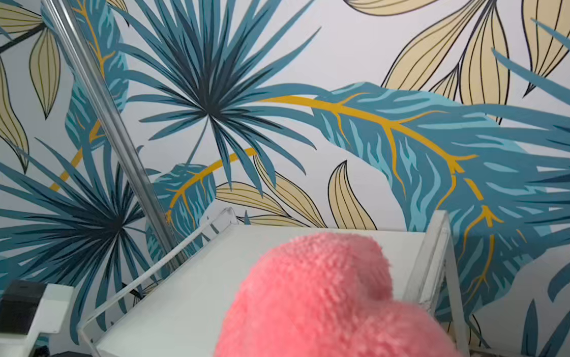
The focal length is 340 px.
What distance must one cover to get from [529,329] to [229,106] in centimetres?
65.2

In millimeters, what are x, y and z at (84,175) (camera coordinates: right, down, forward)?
(-446, -6, 847)

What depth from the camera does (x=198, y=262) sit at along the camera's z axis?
0.425 meters

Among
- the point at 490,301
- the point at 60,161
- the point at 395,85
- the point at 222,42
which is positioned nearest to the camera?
the point at 395,85

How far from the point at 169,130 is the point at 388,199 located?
51.4cm

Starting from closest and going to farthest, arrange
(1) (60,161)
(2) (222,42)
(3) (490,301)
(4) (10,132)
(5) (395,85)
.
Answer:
1. (5) (395,85)
2. (3) (490,301)
3. (2) (222,42)
4. (4) (10,132)
5. (1) (60,161)

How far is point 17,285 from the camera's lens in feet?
1.032

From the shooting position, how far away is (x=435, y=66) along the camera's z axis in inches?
17.96

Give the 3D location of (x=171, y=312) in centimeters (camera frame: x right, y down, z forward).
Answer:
(-10.9, 12.3, 35.6)

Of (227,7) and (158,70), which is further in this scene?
(158,70)

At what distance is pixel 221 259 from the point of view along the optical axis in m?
0.412

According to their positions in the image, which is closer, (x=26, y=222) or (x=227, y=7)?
(x=227, y=7)

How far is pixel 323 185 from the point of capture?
2.110ft

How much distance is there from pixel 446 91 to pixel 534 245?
25.6 cm

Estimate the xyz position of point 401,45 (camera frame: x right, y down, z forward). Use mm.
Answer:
(169, -177, 471)

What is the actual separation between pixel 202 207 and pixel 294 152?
12.81 inches

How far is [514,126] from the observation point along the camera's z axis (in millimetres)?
427

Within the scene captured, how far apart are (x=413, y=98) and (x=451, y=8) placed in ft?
0.394

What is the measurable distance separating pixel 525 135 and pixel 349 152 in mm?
266

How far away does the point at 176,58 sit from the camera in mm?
714

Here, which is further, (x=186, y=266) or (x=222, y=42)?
(x=222, y=42)

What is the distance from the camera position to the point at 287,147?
65.5 centimetres

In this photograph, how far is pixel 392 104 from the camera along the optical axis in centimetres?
51.1
